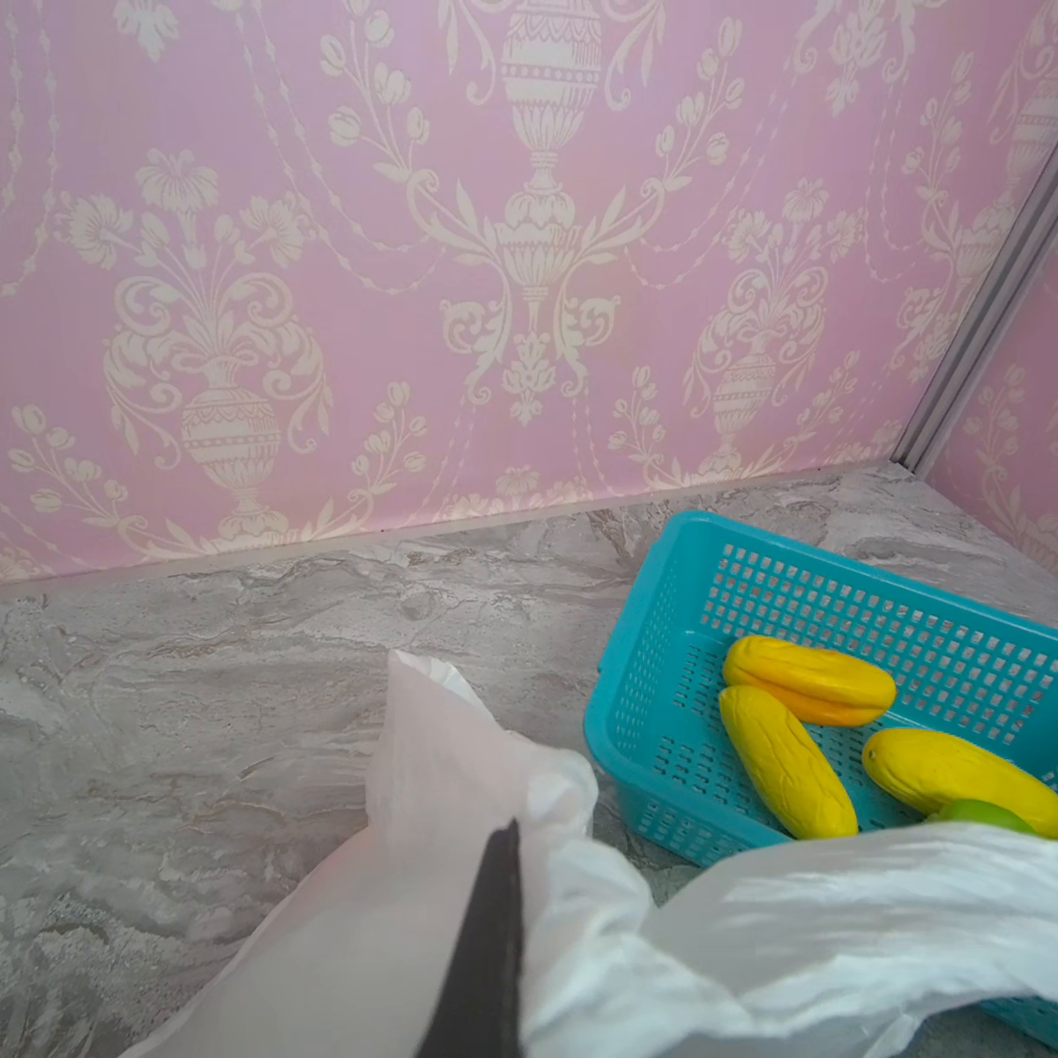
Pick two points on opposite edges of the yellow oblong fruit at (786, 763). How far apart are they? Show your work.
Physical span ~ 5.3 cm
Edges: (753, 784), (816, 745)
Apparent span = sqrt((816 - 753)**2 + (784 - 745)**2) = 74 px
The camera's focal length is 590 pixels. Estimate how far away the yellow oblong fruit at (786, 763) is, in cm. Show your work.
Depth = focal length * physical span / apparent span = 590 * 5.3 / 74 = 42.3 cm
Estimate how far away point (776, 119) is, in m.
0.551
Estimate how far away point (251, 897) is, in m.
0.363
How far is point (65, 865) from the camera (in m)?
0.369
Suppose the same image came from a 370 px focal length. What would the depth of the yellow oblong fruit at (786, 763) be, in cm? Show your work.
Depth = focal length * physical span / apparent span = 370 * 5.3 / 74 = 26.5 cm
